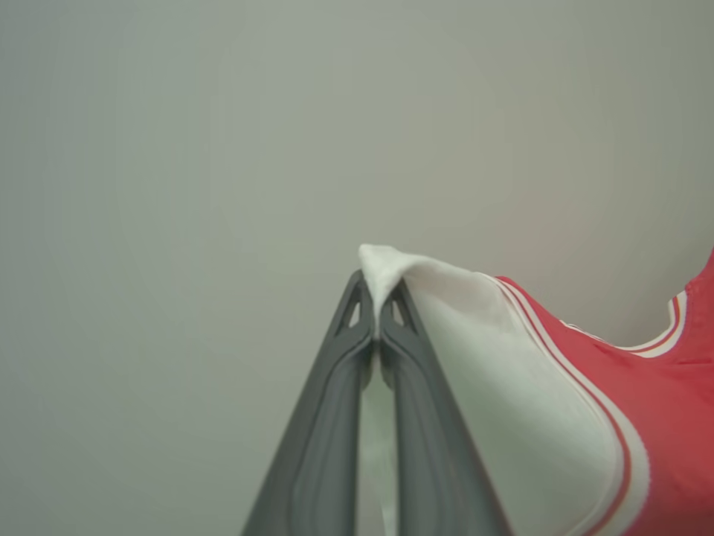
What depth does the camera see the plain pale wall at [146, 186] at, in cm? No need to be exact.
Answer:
33 centimeters from the camera.
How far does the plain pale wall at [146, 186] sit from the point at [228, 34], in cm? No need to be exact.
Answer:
That's roughly 16 centimeters.
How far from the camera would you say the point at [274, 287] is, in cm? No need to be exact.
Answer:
35 centimeters.
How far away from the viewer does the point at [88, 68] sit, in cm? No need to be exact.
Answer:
That's 31 centimeters.
